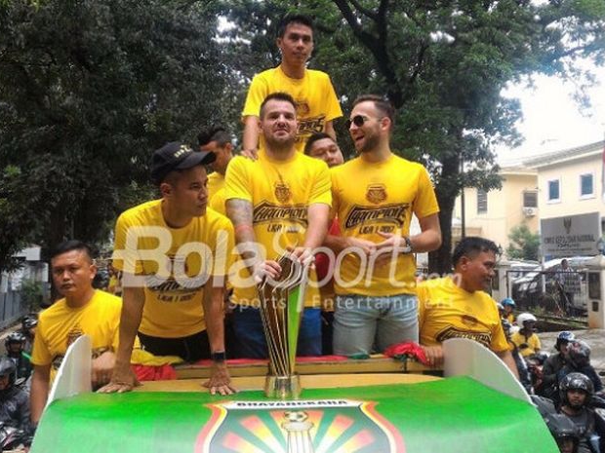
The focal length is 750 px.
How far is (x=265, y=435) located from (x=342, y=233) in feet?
6.62

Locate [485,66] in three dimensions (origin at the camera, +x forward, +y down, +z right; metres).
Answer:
(10.77, -2.32, 2.65)

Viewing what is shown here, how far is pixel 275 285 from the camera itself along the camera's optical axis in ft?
11.5

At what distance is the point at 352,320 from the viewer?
4.36 meters

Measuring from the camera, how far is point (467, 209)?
45752 mm

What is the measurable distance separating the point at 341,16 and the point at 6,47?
546 cm

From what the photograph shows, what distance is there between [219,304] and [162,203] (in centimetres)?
59

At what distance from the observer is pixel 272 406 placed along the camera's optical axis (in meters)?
3.04

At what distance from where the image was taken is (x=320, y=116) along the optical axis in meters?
5.58

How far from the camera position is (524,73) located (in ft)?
40.9

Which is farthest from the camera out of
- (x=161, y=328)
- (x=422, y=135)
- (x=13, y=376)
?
(x=422, y=135)

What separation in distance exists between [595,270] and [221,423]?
1471cm

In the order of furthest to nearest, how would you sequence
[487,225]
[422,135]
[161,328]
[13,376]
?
[487,225], [422,135], [13,376], [161,328]

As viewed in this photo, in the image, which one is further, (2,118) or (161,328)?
(2,118)

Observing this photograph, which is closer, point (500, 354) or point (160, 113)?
point (500, 354)

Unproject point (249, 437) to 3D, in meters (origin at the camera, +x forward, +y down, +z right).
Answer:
(2.72, 0.77, -0.19)

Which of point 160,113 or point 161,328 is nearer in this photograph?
point 161,328

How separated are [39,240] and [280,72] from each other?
14937 mm

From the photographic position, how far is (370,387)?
3546 mm

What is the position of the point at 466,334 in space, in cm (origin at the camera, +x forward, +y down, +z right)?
(456, 66, 101)

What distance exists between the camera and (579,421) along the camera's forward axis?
6727 mm

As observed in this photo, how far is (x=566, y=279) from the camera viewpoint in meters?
17.7

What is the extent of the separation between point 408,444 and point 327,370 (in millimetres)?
1310
